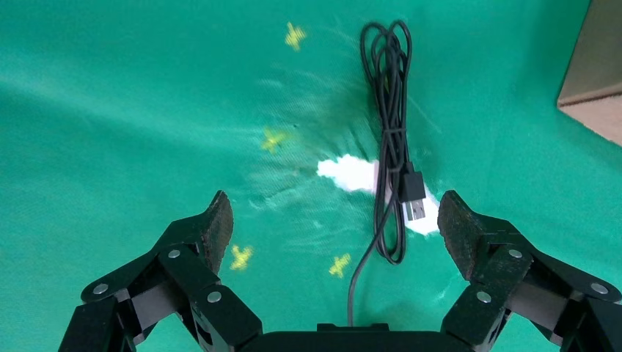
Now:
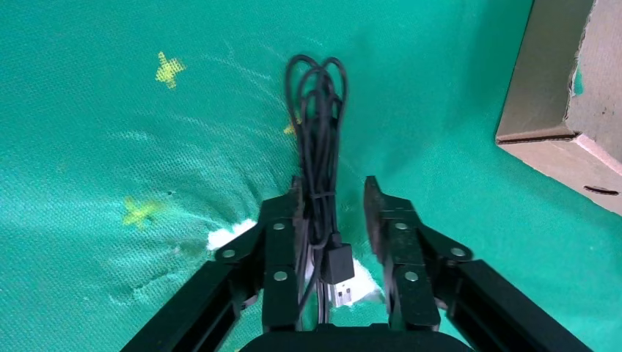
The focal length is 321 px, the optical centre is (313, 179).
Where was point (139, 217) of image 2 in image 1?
[272, 143]
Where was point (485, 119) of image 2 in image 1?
[547, 85]
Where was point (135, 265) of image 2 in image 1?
[267, 180]
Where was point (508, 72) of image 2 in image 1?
[570, 43]
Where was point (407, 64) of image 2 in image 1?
[477, 35]
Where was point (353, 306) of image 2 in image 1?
[427, 235]
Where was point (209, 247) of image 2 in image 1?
[318, 173]
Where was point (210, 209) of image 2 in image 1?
[322, 142]
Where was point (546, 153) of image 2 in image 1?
[607, 112]
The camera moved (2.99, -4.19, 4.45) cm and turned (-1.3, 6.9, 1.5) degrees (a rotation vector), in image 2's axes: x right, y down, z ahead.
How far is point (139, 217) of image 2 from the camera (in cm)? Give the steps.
In image 1: (272, 143)
Lens distortion: small
Corrected for the turn = (272, 143) rotated by (1.3, -6.9, -1.5) degrees = (231, 136)
Shift in x = 231 - 139 = 92 px
Pixels from centre = 231 - 313 = -82 px
Depth = (focal length * move right - pixels from centre * move ahead) / shift = (321 * 2.99 - (-82) * 4.45) / 92 = (959.79 - (-364.9)) / 92 = 1324.69 / 92 = 14.4 cm
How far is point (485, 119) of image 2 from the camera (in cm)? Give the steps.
In image 1: (547, 85)
Lens distortion: small
Corrected for the turn = (547, 85) rotated by (1.3, -6.9, -1.5) degrees = (491, 79)
Shift in y = 79 - 119 = -40 px
Pixels from centre = 79 - 179 = -100 px
Depth = (focal length * move down - pixels from centre * move ahead) / shift = (321 * (-4.19) - (-100) * 4.45) / (-40) = (-1344.99 - (-445)) / (-40) = -899.99 / (-40) = 22.5 cm
